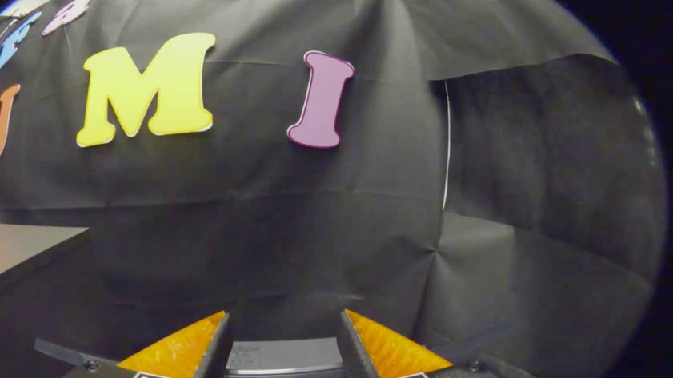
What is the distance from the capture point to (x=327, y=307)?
716 millimetres

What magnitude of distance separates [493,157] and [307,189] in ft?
1.58

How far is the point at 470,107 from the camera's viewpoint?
57.7 centimetres

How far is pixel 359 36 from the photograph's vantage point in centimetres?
63.6

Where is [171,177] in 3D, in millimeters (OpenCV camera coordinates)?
(-373, -39, 505)

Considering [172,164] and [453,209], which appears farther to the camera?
[453,209]

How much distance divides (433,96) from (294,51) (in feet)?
1.27

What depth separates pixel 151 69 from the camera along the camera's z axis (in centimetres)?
42.8

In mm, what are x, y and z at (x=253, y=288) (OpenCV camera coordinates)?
(-221, 313, 629)

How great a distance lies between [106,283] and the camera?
44.5 cm

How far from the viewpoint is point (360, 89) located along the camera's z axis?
65.7cm

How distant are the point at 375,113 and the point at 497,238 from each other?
1.552ft

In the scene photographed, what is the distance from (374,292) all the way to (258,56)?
2.637 ft

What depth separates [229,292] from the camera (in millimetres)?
602

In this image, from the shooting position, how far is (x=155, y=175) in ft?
1.60

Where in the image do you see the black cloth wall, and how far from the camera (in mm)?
[266,229], 620 mm

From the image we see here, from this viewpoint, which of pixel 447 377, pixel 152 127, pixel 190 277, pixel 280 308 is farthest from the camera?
pixel 280 308

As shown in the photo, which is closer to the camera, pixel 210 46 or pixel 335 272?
pixel 210 46
